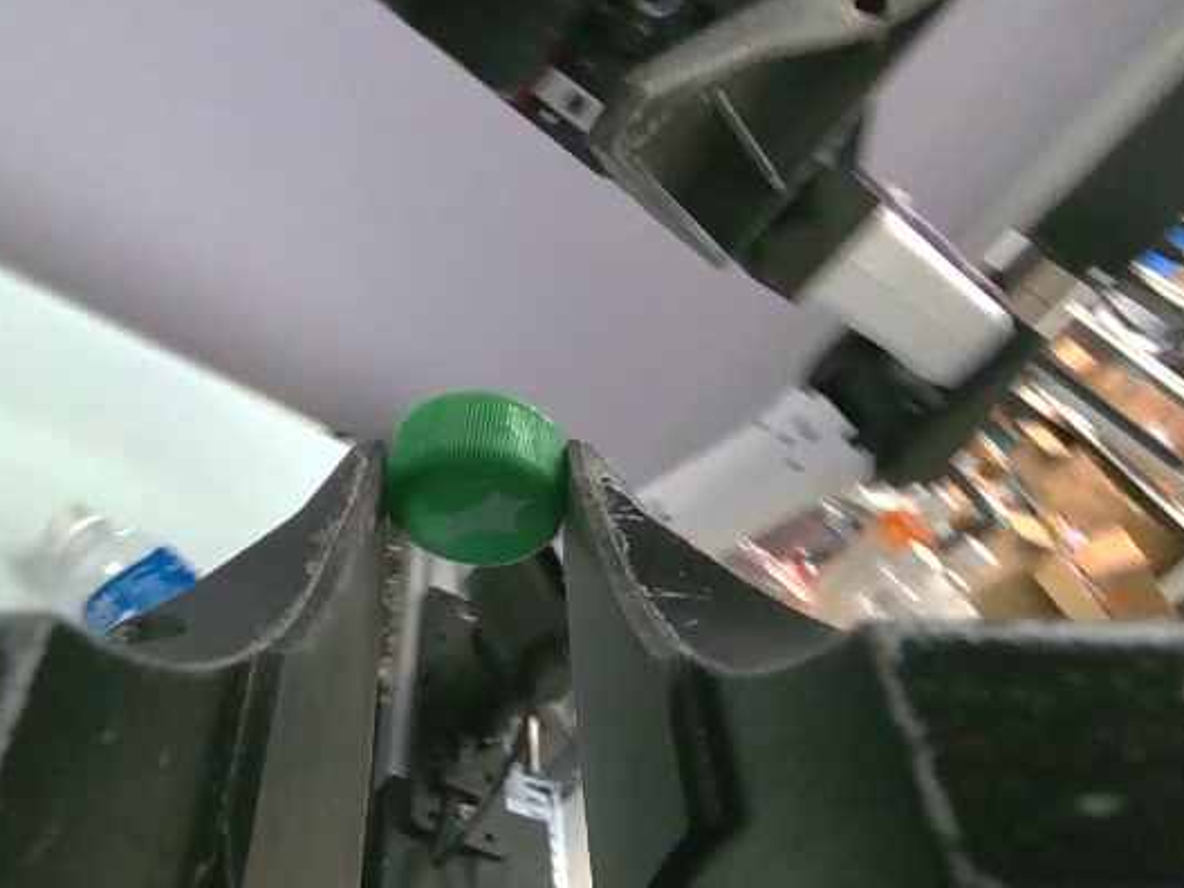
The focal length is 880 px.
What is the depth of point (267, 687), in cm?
6.6
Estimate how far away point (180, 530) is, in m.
0.602
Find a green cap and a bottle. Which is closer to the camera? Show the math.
Green cap: pixel (478, 460), depth ≈ 12.9 cm
Bottle: pixel (106, 572), depth ≈ 48.8 cm
Compare the depths: 12.9 < 48.8
Answer: green cap
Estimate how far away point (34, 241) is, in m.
0.770
